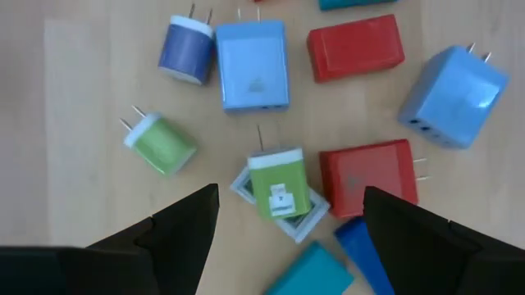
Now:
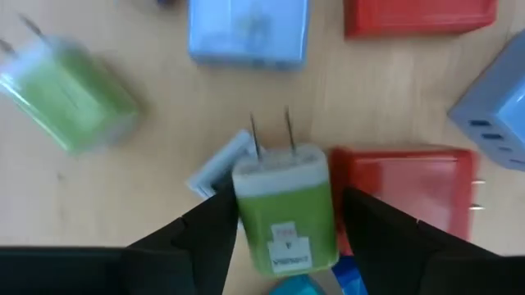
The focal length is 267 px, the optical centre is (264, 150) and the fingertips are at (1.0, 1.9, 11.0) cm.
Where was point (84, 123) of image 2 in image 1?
[170, 158]
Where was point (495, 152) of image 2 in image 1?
[433, 139]
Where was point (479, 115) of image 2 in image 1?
[411, 117]
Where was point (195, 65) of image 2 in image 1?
[226, 115]
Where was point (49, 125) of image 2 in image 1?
[150, 161]
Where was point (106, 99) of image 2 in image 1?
[179, 143]
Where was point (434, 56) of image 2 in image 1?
[377, 85]
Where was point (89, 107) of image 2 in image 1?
[171, 149]
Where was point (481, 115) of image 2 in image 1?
[412, 116]
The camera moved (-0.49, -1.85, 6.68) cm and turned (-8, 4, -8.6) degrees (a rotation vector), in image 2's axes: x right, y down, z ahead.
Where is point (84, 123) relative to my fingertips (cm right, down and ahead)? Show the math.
Match in image 1: (170, 158)
Lens distortion: small
Corrected for the turn = (170, 158) rotated by (8, -4, 8.6) degrees = (150, 104)
Shift in x = 150 - 84 = 66 px
Pixels from centre = 150 - 264 = -114 px
Depth = (focal length * move right - pixels from centre * move ahead) / shift = (267 * (-0.49) - (-114) * 6.68) / 66 = (-130.83 - (-761.52)) / 66 = 630.69 / 66 = 9.6 cm
Right of the camera = (x - centre x) * depth / focal length = (84 - 264) * 9.6 / 267 = -6.5 cm
Down from the camera = (y - centre y) * depth / focal length = (123 - 150) * 9.6 / 267 = -1.0 cm
Offset = (right, down, depth) - fingertips = (-6.5, -1.0, 9.6) - (1.0, 1.9, 11.0) = (-7.5, -2.9, -1.4) cm
Would the fingertips close on that exact spot? no
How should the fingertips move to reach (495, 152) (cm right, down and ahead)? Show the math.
Match in image 1: (433, 139)
Lens distortion: small
Corrected for the turn = (433, 139) rotated by (8, -4, 8.6) degrees = (412, 126)
Shift in x = 412 - 495 = -83 px
Pixels from centre = 412 - 264 = 148 px
Depth = (focal length * move right - pixels from centre * move ahead) / shift = (267 * (-0.49) - 148 * 6.68) / (-83) = (-130.83 - 988.64) / (-83) = -1119.47 / (-83) = 13.5 cm
Right of the camera = (x - centre x) * depth / focal length = (495 - 264) * 13.5 / 267 = 11.7 cm
Down from the camera = (y - centre y) * depth / focal length = (152 - 150) * 13.5 / 267 = 0.1 cm
Offset = (right, down, depth) - fingertips = (11.7, 0.1, 13.5) - (1.0, 1.9, 11.0) = (10.7, -1.8, 2.5) cm
Would the fingertips close on that exact spot? no
